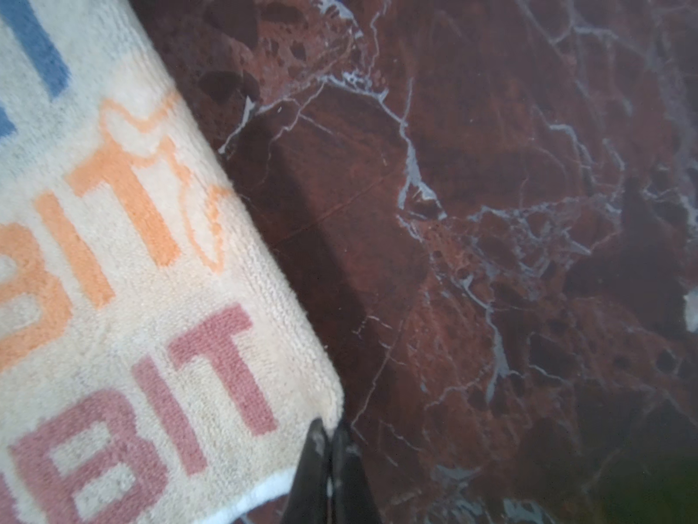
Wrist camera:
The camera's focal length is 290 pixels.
1. Depth to the spot at pixel 194,136, please. Use centimeters.
9.5
2. how far apart the spot at pixel 519,39 and the spot at pixel 429,174
Use centimeters.
9.0
3. More than 8 cm between the camera and the spot at pixel 519,39? (yes/no)
yes
4. Of the spot at pixel 126,265 and the spot at pixel 429,174, which is a longer way from the camera?
spot at pixel 429,174
5. Does the spot at pixel 158,152 sit beyond the 20 cm mark from the camera? (yes/no)
no
6. What distance is the spot at pixel 21,126 from the camera at? Use centimeters.
9.5
7. Give me the range from the camera to the spot at pixel 97,97. Use centimeters.
9.6
8. Find the distance between the spot at pixel 97,97 and the spot at pixel 158,152. Use centimeters.
2.9
